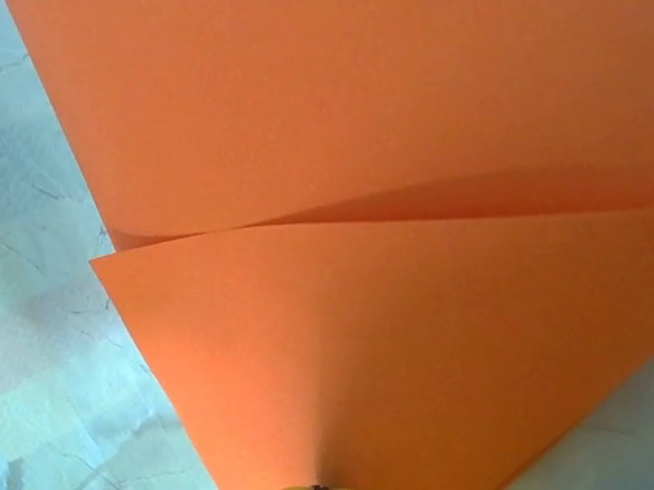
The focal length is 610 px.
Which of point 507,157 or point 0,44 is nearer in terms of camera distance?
point 507,157

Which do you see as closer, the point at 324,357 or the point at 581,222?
the point at 581,222

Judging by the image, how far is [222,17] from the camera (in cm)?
6.8

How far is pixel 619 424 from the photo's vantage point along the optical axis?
0.06m

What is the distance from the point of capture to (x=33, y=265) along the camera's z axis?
0.457ft

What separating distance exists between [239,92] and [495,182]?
0.104 ft

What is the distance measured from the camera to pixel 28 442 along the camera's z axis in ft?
0.69

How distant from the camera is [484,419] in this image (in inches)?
2.49

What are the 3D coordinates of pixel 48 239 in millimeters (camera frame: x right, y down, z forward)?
(-59, -1, 127)

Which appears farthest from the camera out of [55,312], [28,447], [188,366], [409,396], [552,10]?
[28,447]

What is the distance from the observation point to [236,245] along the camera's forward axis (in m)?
0.08

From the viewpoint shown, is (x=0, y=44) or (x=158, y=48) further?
(x=0, y=44)

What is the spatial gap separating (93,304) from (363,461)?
7.2 centimetres

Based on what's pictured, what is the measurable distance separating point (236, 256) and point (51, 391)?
0.382ft

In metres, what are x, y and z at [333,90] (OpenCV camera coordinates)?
(0.001, -0.015, 0.061)

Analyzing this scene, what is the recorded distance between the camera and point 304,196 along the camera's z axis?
0.07 meters

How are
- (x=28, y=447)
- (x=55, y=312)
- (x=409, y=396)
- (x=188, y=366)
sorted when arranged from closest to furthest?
(x=409, y=396)
(x=188, y=366)
(x=55, y=312)
(x=28, y=447)

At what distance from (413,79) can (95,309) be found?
9.3 cm

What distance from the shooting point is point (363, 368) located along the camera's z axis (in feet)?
0.24

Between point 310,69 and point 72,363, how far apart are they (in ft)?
0.38

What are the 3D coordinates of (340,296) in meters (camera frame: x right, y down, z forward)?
(0.002, 0.006, 0.071)

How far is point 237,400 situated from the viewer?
9.5 cm

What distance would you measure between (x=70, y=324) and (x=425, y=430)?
0.10 meters
